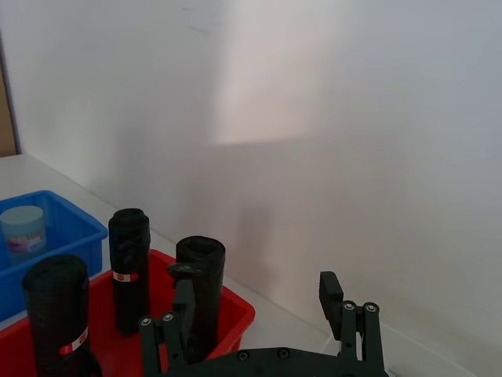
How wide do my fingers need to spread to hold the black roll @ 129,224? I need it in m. Something like 0.036 metres.
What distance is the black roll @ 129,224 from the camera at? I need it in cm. The black roll @ 129,224 sits about 32.0 centimetres away.
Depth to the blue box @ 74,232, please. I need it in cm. I'd say 48.1 centimetres.
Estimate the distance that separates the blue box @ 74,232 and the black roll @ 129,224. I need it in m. About 0.223 metres.
